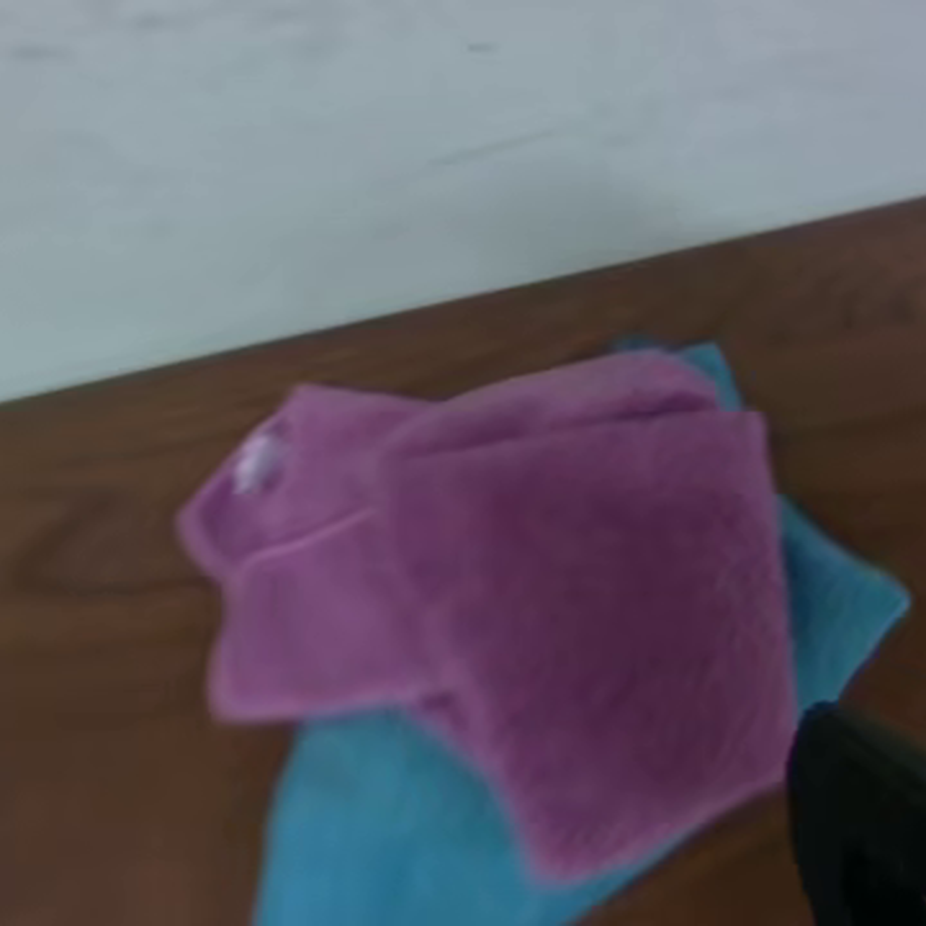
Prompt: To center the gripper on the cloth @ column 549, row 536, go left or right?
Response: right

Prompt: Work out how far the cloth @ column 549, row 536 is from the camera's viewpoint. (Unit: cm) Just the number.
Response: 25

